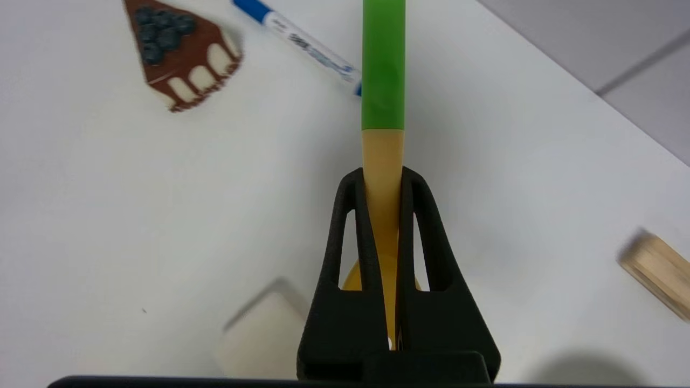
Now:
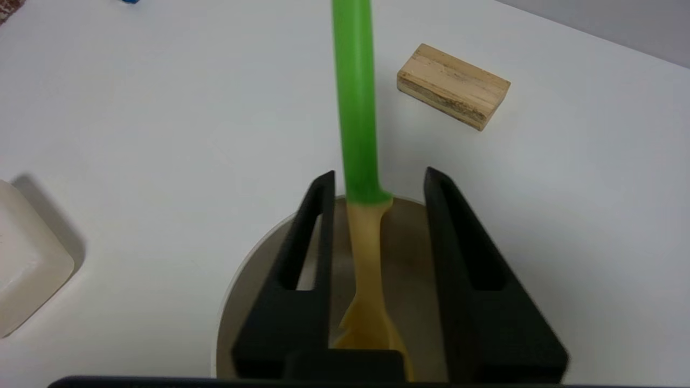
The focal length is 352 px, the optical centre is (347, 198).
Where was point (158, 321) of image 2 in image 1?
out of view
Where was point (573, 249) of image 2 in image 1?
out of view
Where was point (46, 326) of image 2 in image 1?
out of view
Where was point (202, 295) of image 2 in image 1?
out of view
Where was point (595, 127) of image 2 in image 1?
out of view
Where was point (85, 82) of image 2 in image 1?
[316, 183]
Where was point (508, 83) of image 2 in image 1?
out of view
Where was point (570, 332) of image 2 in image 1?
out of view
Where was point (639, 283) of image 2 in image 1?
out of view
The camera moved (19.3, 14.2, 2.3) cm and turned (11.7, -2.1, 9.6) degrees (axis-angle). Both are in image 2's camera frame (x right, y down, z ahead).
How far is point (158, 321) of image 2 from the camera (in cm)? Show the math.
In image 1: out of view, so can't triangulate
Estimated depth ~ 19.5 cm
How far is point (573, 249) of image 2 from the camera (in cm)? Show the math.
In image 1: out of view, so can't triangulate
Estimated depth ~ 19.6 cm
